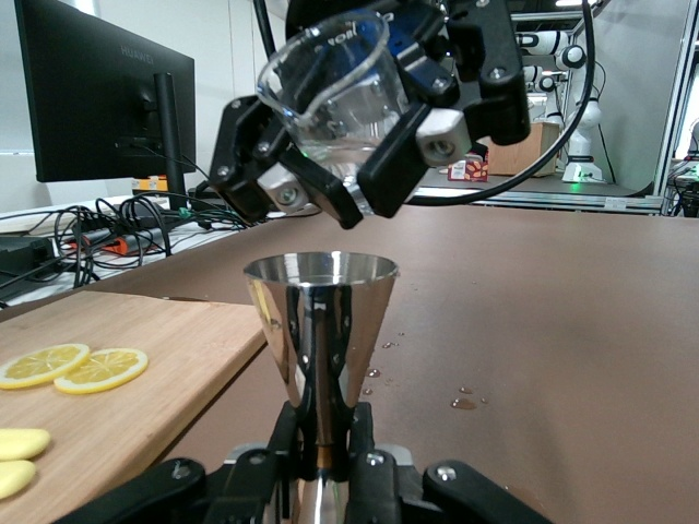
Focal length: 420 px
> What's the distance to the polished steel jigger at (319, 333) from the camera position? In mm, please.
That's 114 mm.
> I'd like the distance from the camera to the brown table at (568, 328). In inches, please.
The brown table at (568, 328) sits about 17.2 in away.
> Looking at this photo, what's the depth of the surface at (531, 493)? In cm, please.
It's roughly 22.4 cm from the lens.
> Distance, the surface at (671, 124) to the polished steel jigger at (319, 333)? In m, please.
approx 2.219 m
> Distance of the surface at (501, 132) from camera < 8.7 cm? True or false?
false
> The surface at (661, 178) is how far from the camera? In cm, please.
Roughly 179.7 cm from the viewpoint.
